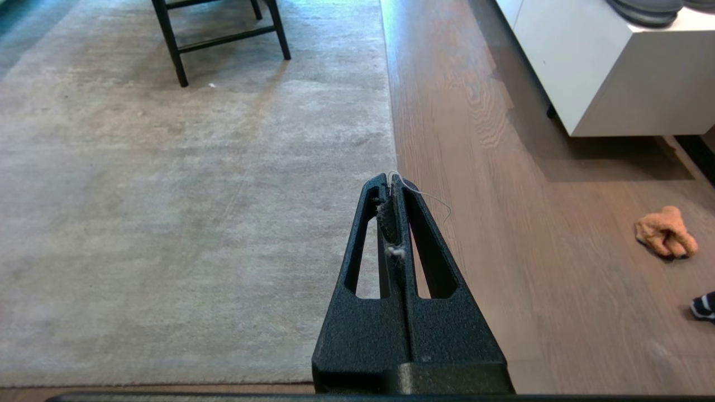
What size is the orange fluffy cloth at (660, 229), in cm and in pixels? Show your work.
Actual size ≈ 11.6 cm
Edge pixels: (652, 213), (675, 257)
Size in pixels = √((675 − 652)² + (257 − 213)²) = 50 px
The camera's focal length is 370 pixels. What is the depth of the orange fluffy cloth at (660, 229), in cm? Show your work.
Depth = focal length × actual size ÷ size in pixels = 370 × 11.6 ÷ 50 = 85.8 cm
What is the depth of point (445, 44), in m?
1.489
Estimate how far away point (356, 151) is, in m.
1.118
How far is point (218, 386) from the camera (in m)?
0.619
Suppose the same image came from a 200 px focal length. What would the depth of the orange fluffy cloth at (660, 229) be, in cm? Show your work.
Depth = focal length × actual size ÷ size in pixels = 200 × 11.6 ÷ 50 = 46.4 cm
